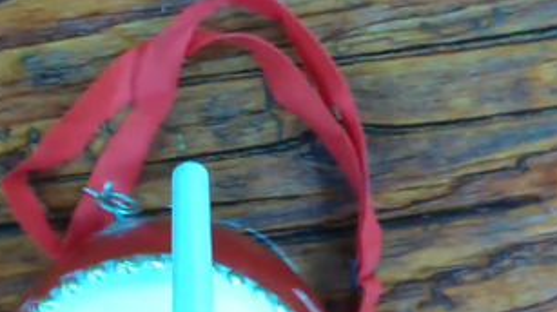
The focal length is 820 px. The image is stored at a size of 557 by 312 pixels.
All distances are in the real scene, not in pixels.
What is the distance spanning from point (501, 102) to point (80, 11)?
24.8cm

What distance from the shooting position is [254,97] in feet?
1.556

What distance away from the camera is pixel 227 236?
0.413 metres

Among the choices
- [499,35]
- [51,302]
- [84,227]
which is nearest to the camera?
[51,302]

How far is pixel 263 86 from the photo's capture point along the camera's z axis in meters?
0.474

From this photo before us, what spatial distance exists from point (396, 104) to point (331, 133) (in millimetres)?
44

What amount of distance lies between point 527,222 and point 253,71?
0.588 ft

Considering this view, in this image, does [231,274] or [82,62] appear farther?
[82,62]

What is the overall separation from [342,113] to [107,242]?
0.151 m

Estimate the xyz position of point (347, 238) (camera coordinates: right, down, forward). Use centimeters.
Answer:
(4.0, 4.8, 48.3)

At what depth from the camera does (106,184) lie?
0.440 m

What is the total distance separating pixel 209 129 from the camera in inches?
18.66

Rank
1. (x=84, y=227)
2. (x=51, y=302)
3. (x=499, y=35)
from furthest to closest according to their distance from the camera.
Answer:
(x=499, y=35), (x=84, y=227), (x=51, y=302)

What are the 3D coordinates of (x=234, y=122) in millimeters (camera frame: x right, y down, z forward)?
(-25, -19, 475)

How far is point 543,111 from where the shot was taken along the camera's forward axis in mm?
485

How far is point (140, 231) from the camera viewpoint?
400mm

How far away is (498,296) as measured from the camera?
1.609 ft

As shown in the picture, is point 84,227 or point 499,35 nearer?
point 84,227

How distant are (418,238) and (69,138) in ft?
0.685

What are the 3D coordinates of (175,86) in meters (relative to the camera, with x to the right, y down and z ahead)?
(-0.058, -0.039, 0.456)

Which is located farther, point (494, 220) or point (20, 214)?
point (494, 220)

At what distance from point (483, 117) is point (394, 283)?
4.28 inches

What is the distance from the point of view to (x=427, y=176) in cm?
48.3
